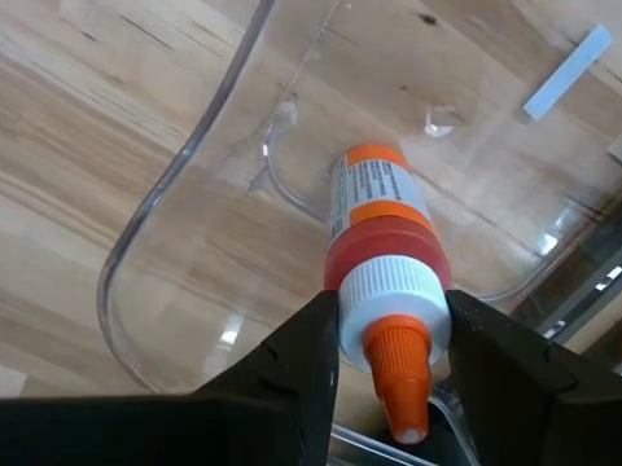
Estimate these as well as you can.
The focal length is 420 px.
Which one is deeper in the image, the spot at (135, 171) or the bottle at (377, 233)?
The spot at (135, 171)
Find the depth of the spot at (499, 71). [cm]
15.6cm
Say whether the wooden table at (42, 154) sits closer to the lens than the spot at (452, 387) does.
Yes
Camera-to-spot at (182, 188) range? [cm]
19.0cm
